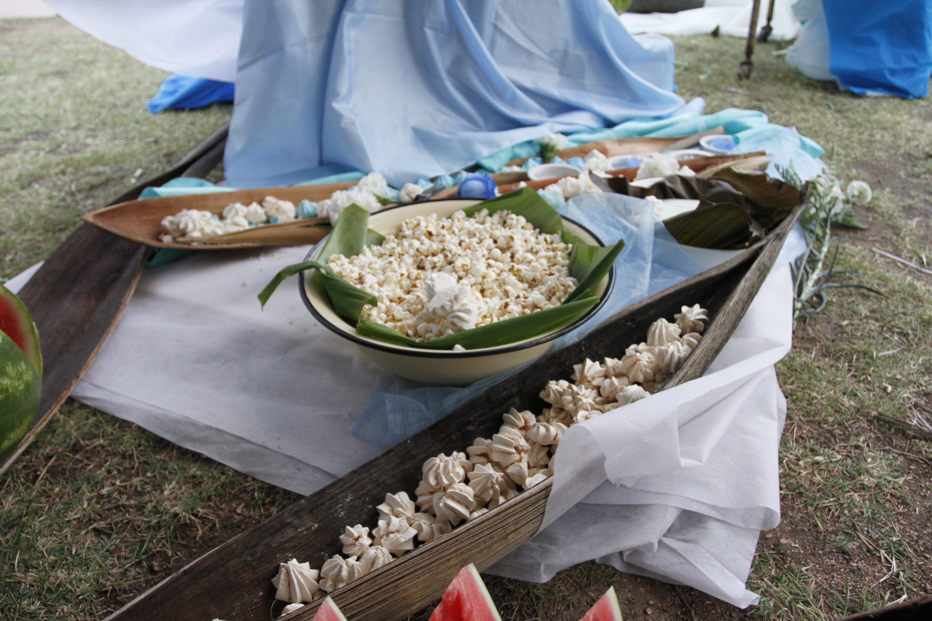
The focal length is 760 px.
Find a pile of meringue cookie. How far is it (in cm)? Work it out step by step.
Position in the image: (496, 461)
Edges: (280, 599), (705, 319)
Span in pixels = √((705 − 280)² + (599 − 319)²) = 509 px
Physical span ≈ 51.7 cm
Distance = focal length × physical span ÷ span in pixels = 760 × 51.7 ÷ 509 = 77.2 cm
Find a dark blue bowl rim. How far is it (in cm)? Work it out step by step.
Position in the image: (445, 351)
Edges: (311, 312), (608, 298)
Span in pixels = √((608 − 311)² + (312 − 298)²) = 297 px
Physical span ≈ 32.5 cm
Distance = focal length × physical span ÷ span in pixels = 760 × 32.5 ÷ 297 = 83.2 cm
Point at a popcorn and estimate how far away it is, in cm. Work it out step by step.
Position in the image: (458, 273)
Edges: (336, 273), (568, 265)
Span in pixels = √((568 − 336)² + (273 − 265)²) = 232 px
Physical span ≈ 29.5 cm
Distance = focal length × physical span ÷ span in pixels = 760 × 29.5 ÷ 232 = 96.6 cm
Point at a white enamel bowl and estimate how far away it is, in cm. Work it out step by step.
Position in the image: (430, 357)
Edges: (304, 302), (600, 307)
Span in pixels = √((600 − 304)² + (307 − 302)²) = 296 px
Physical span ≈ 33.7 cm
Distance = focal length × physical span ÷ span in pixels = 760 × 33.7 ÷ 296 = 86.5 cm
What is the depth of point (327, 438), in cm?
92.9
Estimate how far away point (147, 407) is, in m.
0.99
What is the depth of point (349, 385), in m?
1.01
